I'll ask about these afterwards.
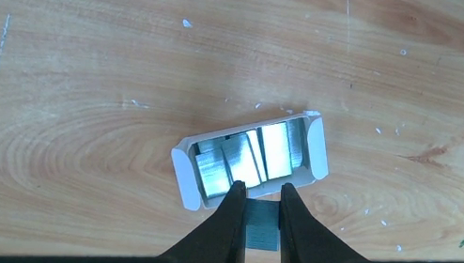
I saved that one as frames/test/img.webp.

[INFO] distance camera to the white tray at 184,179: 18cm
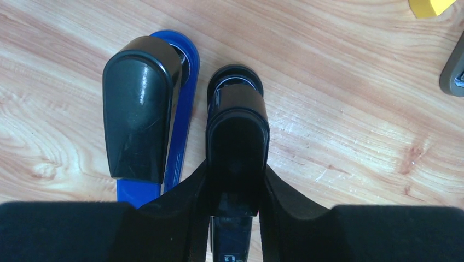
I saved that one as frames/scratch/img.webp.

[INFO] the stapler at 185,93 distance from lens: 15cm
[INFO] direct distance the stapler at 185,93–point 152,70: 6cm
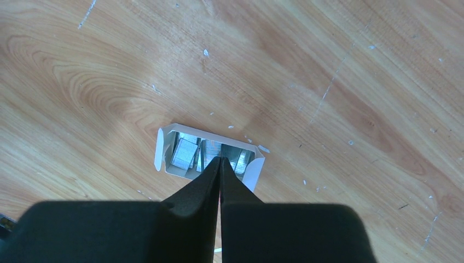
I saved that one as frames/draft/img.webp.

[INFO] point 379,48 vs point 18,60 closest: Point 379,48
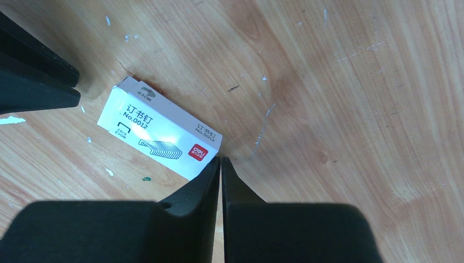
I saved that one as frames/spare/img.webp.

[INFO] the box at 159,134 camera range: 12cm
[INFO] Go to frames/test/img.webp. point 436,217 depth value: 22cm
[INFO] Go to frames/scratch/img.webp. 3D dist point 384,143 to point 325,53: 9cm
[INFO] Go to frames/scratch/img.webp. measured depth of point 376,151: 18cm
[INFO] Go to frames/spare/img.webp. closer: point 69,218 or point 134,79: Point 69,218
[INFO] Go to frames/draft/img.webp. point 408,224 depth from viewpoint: 17cm
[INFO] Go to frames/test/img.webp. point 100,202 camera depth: 19cm
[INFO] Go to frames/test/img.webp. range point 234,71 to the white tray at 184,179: 5cm
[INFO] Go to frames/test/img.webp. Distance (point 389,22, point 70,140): 15cm
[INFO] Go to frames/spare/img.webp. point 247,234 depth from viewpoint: 3cm
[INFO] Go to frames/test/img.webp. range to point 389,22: 19cm
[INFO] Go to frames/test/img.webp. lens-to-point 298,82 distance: 19cm
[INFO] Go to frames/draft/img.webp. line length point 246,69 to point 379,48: 7cm
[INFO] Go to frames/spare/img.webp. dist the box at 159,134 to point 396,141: 14cm
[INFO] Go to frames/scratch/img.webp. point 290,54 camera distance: 15cm
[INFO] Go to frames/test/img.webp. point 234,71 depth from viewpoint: 18cm
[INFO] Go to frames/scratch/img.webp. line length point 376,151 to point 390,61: 7cm
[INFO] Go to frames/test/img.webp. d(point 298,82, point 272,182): 5cm
